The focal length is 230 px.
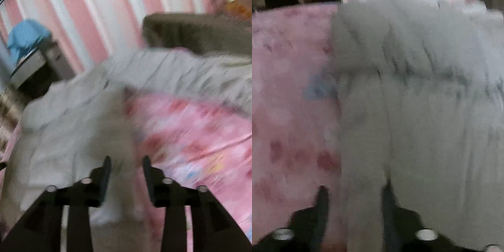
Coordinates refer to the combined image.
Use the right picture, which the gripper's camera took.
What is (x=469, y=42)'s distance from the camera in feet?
0.761

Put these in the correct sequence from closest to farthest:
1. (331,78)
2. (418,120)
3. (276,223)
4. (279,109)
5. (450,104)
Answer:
1. (276,223)
2. (418,120)
3. (450,104)
4. (279,109)
5. (331,78)

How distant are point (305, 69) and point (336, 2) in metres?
0.399

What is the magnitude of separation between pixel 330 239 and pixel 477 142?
5.65 inches

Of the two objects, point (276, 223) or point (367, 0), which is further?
point (367, 0)

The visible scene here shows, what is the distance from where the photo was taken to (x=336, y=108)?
233mm

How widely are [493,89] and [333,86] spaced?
0.184 meters

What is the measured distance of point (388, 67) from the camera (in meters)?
0.218

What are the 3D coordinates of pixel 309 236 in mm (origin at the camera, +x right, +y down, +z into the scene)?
(-24, 39, 72)

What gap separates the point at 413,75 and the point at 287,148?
141 mm

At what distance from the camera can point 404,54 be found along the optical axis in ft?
0.712

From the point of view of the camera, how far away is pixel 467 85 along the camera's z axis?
231 mm

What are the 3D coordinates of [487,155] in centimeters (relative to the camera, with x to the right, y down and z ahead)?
(9.4, 2.4, 17.8)

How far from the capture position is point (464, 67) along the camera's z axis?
0.726 ft

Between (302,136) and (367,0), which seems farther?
(367,0)

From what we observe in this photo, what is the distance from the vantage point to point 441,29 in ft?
0.756

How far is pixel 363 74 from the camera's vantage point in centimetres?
22.0

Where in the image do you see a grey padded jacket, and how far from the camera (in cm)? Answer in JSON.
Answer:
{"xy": [483, 129], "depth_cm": 19.6}
